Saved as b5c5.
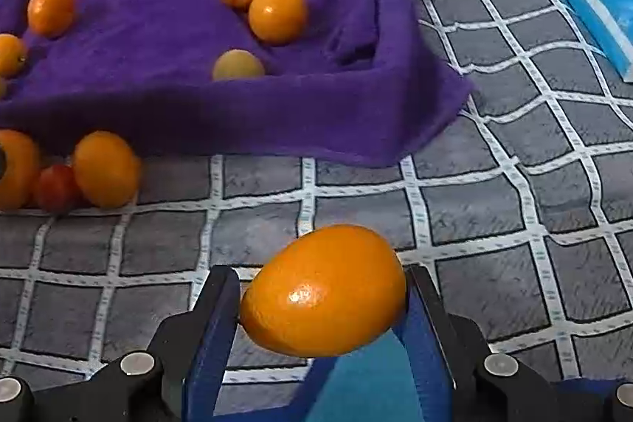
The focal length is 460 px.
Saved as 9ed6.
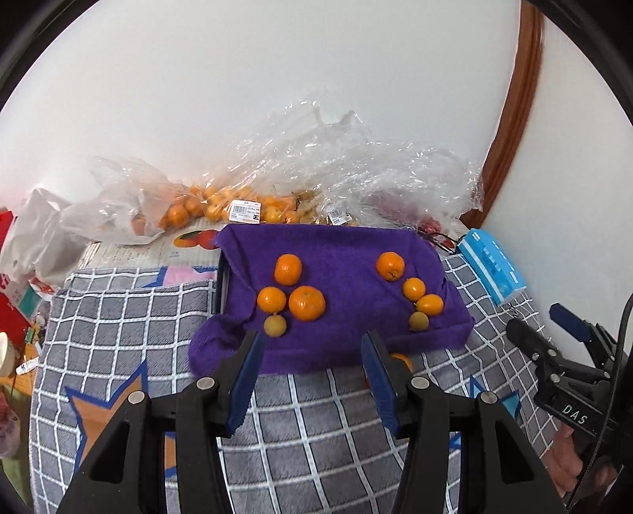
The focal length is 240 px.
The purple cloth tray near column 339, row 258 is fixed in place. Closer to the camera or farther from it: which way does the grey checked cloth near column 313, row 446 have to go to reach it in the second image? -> Farther
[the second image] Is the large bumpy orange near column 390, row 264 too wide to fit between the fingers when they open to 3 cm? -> Yes
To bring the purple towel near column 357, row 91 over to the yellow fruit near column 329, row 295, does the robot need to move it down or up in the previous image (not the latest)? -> Down
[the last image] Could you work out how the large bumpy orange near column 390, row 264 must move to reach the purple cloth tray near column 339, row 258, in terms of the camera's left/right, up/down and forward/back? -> 6.9 cm to the left, 1.2 cm up, 3.9 cm forward
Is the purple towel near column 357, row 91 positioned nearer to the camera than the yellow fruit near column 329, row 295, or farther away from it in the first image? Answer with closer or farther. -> Farther
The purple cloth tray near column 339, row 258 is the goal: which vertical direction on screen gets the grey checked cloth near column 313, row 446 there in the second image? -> Up
